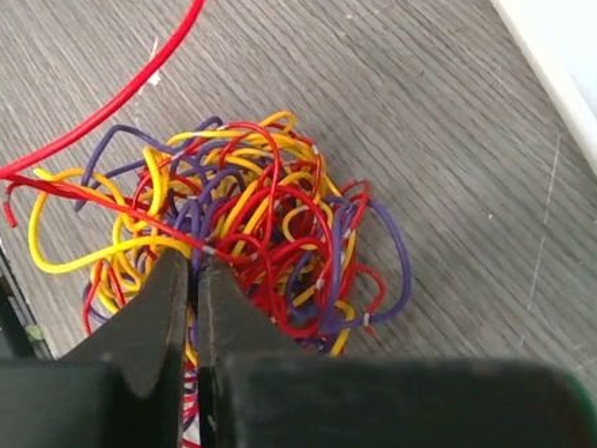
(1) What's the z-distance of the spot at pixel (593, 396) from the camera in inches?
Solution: 6.6 inches
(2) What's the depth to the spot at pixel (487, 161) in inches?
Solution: 7.2 inches
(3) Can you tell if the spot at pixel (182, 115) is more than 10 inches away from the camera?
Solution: no
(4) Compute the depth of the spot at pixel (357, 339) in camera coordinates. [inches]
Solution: 7.4 inches
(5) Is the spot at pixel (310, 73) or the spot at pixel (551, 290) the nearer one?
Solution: the spot at pixel (551, 290)
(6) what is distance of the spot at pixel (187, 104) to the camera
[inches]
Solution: 8.6 inches
